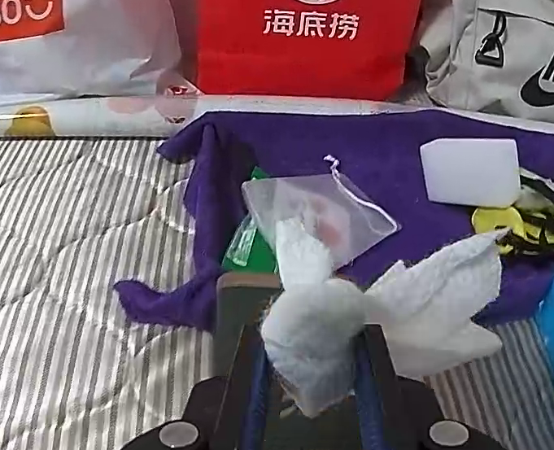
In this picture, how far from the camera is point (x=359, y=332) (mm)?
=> I'd estimate 116 mm.
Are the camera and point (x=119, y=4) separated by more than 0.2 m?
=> yes
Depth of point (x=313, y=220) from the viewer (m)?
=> Approximately 0.365 m.
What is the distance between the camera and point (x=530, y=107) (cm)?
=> 50.5 cm from the camera.
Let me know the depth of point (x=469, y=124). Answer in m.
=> The depth is 0.455 m.
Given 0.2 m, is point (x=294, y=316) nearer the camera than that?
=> yes
